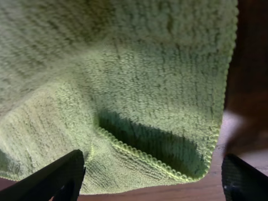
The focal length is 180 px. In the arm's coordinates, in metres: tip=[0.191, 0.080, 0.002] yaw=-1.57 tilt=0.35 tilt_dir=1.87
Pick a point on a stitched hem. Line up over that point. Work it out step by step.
Stitched hem: at (220, 103)
Where the gripper would land: (153, 162)
Gap right in the picture ~ 0.027 m
Gap up in the picture ~ 0.036 m
Picture right, in the arm's axes = (cos(yaw), sin(yaw)) = (cos(-1.57), sin(-1.57)) = (0.001, -1.000)
Picture up, in the arm's axes = (-sin(yaw), cos(yaw)) = (1.000, 0.001)
Move = gap right * picture right + gap up * picture up = 0.027 * (0.001, -1.000) + 0.036 * (1.000, 0.001) = (0.036, -0.027) m
Goal = tip + move = (0.191, 0.080) + (0.036, -0.027) = (0.227, 0.053) m
Length of the move = sqrt(0.036**2 + (-0.027)**2) = 0.045 m
Already lined up (within 0.02 m)? 0.045 >= 0.02, so no
